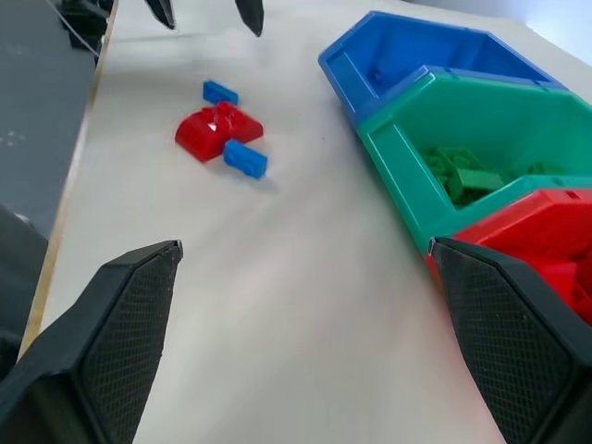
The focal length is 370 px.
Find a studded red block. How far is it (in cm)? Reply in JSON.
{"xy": [204, 133], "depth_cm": 25.6}
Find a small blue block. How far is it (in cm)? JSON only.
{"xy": [245, 159], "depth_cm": 25.5}
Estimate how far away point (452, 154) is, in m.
0.298
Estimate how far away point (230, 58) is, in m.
0.378
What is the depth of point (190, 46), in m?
0.378
